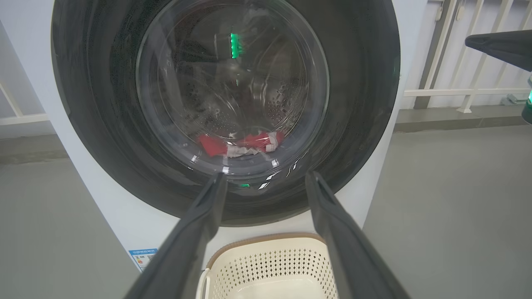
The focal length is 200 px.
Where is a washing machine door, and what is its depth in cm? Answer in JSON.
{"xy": [358, 125], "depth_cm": 33.4}
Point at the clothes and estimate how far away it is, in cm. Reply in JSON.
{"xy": [241, 143], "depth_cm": 45.5}
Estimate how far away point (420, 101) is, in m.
1.486
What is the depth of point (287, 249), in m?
0.510
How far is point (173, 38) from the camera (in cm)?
29.6
